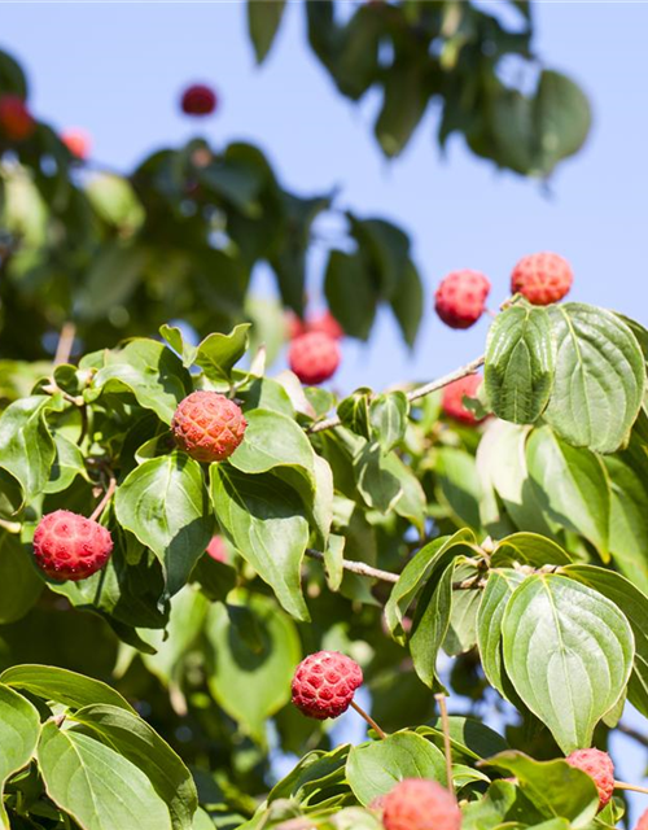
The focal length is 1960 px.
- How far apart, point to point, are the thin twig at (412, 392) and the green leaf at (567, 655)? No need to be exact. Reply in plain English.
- Best guess: 5 inches.
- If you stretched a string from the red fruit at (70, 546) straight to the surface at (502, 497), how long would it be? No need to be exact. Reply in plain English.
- That's roughly 7 inches.
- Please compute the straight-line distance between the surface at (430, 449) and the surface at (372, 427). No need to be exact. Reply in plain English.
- It's about 6 inches.
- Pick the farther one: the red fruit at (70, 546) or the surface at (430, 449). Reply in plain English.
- The surface at (430, 449), it's more distant.
